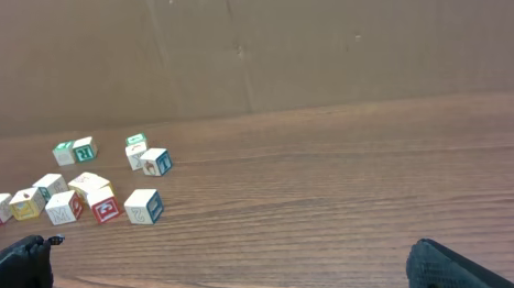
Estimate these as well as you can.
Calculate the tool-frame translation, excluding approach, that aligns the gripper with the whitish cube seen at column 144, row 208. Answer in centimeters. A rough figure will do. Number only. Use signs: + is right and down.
(-11, 19)
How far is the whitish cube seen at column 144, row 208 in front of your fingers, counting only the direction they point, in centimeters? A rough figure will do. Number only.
26
